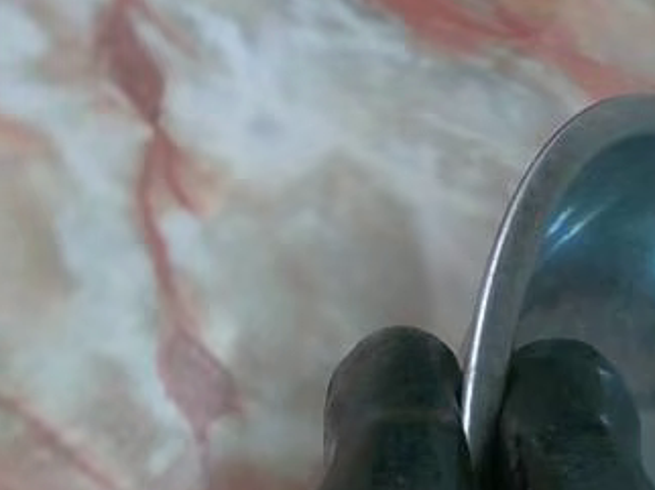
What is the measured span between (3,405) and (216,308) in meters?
0.045

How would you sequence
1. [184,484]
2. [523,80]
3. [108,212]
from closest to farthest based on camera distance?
[184,484]
[108,212]
[523,80]

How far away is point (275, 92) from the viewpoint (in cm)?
22.4

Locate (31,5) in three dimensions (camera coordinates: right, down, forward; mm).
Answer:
(-67, -54, 205)

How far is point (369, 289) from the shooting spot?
0.188 metres

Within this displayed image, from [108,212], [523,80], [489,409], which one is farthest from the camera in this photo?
[523,80]

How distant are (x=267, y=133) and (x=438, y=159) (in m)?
0.053

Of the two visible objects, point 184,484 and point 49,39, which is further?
point 49,39

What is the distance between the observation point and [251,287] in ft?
0.570

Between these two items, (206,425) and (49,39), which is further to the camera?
(49,39)

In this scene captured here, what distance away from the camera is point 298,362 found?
0.541ft

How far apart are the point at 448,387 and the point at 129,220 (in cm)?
10.3

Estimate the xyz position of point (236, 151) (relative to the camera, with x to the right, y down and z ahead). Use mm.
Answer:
(-21, -21, 202)

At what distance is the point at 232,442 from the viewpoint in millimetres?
146

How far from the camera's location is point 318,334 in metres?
0.172

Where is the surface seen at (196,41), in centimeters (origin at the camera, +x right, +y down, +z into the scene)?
(-3.3, -5.1, 22.4)

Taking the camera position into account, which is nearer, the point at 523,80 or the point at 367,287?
the point at 367,287

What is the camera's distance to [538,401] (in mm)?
83

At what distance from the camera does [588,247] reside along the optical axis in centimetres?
16.0

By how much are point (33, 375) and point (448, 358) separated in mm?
78

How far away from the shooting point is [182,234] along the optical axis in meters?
0.176

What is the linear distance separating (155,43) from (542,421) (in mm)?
165
